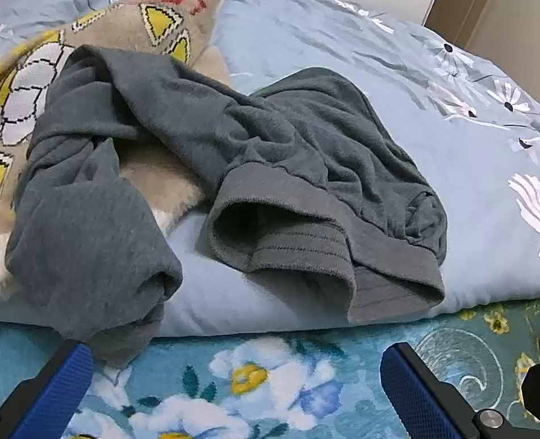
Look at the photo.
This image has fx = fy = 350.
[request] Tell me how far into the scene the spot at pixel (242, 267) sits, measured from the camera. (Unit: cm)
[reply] Around 25.4 centimeters.
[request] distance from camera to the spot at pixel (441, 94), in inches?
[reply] Around 25.1 inches.
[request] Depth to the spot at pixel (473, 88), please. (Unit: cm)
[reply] Around 76.6 centimeters.
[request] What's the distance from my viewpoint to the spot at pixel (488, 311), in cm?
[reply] Around 34.3 centimeters.
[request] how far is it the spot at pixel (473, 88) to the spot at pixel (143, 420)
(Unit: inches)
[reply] Around 38.3 inches.
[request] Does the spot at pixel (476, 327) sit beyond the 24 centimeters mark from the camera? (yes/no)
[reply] Yes.
